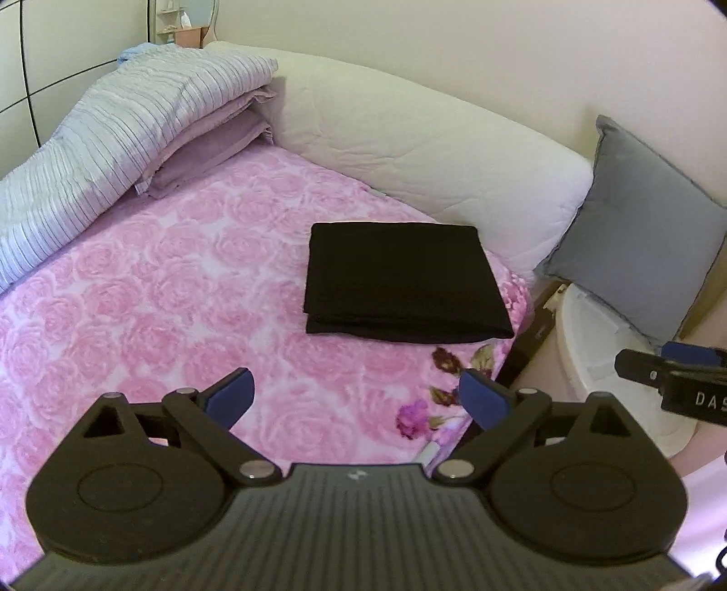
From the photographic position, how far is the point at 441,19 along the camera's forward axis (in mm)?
582

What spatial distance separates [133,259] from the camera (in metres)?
0.572

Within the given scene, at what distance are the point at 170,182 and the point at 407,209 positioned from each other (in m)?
0.593

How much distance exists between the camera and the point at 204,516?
47 mm

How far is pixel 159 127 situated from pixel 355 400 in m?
0.677

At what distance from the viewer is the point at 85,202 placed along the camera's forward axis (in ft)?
1.803

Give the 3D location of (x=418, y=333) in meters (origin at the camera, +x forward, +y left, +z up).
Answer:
(0.529, -0.092, -0.060)

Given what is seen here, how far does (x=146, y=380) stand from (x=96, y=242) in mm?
398

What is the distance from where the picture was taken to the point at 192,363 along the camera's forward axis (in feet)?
1.516

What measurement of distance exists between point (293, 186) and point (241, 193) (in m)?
0.126

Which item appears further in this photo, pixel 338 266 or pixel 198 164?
pixel 198 164

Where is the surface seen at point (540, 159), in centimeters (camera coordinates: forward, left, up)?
(59.7, -37.7, 28.7)

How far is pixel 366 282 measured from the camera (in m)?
0.566

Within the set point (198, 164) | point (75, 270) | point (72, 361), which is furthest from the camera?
point (198, 164)

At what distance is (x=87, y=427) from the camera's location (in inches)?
2.57

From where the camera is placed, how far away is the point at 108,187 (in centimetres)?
57.4

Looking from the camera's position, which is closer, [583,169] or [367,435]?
[367,435]

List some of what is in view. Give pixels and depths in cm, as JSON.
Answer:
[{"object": "quilt", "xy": [151, 113], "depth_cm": 55.4}, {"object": "cloth", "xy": [400, 282], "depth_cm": 57.7}, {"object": "bed", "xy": [136, 296], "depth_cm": 52.2}]
